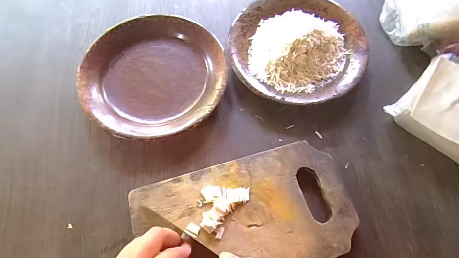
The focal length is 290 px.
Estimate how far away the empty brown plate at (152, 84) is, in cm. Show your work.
Opposite edges: (76, 76), (227, 76)
True size ≈ 20.4 cm
Size in pixels = 227 - 76 = 151 px
Distance = focal length × true size / size in pixels = 290 × 20.4 / 151 = 39.2 cm
